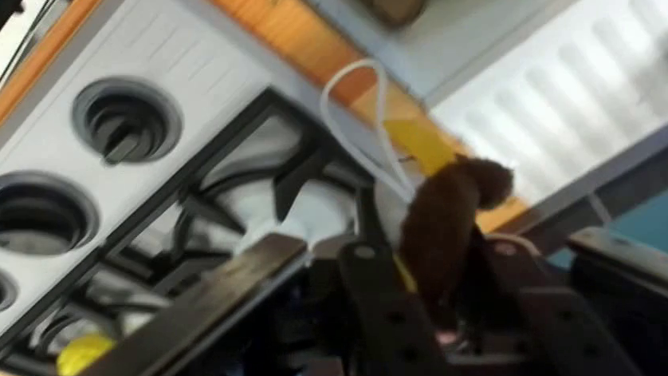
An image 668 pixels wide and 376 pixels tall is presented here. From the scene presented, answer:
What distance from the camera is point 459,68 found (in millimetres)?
297

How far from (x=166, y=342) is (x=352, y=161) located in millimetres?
195

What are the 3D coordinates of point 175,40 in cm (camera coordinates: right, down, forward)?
(-6.6, -6.2, 24.0)

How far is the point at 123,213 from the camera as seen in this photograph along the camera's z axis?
306mm

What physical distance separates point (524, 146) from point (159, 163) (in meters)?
0.195

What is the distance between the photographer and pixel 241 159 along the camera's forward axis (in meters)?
0.283

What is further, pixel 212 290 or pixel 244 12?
pixel 244 12

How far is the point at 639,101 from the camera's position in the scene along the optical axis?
12.18 inches

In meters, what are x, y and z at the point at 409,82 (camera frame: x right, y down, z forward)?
(0.039, -0.056, 0.307)

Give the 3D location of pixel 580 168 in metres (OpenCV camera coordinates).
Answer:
(0.141, -0.012, 0.340)

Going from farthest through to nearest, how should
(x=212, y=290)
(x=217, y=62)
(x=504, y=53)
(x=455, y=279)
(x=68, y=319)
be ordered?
(x=68, y=319) > (x=504, y=53) > (x=217, y=62) > (x=455, y=279) > (x=212, y=290)

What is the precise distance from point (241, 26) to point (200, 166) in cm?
7.0

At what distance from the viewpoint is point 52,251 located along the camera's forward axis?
0.974 ft

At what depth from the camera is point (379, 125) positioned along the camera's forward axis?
0.292m

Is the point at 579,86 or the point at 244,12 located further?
the point at 579,86

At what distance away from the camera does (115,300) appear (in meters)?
0.344

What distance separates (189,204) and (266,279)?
6.87 inches

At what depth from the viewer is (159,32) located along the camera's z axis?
23.7 cm

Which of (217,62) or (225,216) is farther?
(225,216)

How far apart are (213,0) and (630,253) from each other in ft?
0.624

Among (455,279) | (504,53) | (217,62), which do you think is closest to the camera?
(455,279)

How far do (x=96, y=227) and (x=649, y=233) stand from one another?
27.4 cm

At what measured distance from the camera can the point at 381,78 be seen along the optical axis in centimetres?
28.2
